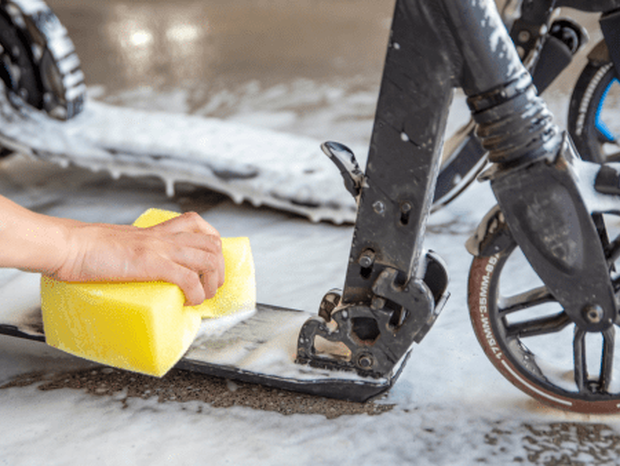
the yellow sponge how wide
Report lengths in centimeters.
around 11.5 cm
